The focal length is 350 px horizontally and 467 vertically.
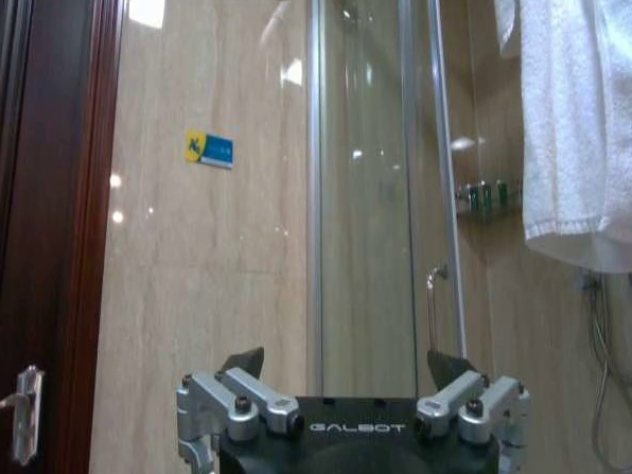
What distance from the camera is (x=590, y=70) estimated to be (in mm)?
422

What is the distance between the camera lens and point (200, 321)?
833 millimetres

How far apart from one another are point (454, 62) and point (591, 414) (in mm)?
1123

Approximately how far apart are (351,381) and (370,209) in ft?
1.051

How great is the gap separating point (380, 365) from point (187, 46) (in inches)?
30.34

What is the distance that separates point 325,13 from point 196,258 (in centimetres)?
71.2

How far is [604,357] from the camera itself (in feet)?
3.392

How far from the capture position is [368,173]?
35.21 inches

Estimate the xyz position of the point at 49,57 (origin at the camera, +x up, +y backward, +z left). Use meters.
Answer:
(0.318, -0.848, 0.630)

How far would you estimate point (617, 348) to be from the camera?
1013mm

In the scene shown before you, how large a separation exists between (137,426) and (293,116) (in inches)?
28.30

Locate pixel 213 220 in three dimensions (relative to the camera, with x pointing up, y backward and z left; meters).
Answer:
(0.033, -0.883, 0.255)

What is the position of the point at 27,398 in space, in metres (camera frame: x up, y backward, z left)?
(-0.249, -0.730, 0.592)

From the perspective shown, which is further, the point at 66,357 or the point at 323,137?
the point at 323,137

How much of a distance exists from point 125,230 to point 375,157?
59.9cm

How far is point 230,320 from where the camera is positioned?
2.840 ft

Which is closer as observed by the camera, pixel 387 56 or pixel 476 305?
pixel 387 56

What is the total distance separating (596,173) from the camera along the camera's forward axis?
399 millimetres

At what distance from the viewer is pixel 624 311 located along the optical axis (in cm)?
100.9

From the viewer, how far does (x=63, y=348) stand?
0.707m

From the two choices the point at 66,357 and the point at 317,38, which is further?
the point at 317,38

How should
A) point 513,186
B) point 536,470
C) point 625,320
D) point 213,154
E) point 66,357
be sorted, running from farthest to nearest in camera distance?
1. point 513,186
2. point 536,470
3. point 625,320
4. point 213,154
5. point 66,357

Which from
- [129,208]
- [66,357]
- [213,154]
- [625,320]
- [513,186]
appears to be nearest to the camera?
[66,357]
